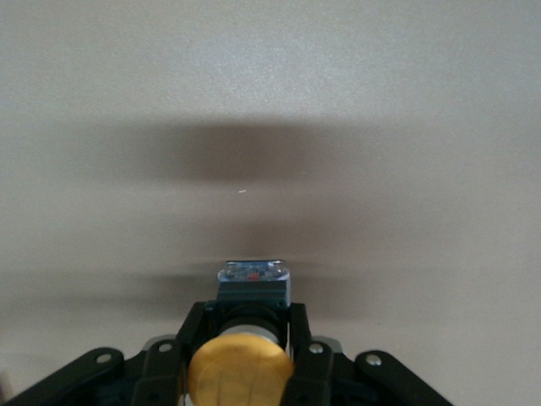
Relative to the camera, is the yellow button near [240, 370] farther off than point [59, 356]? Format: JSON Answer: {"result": false}
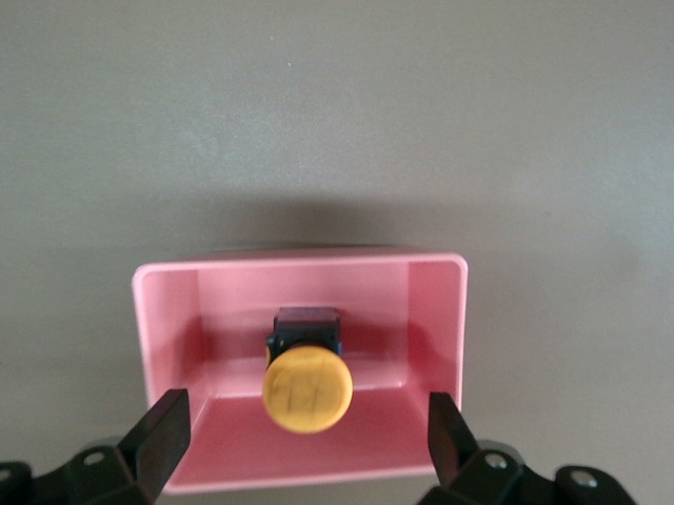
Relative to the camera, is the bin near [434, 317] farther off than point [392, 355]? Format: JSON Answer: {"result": false}
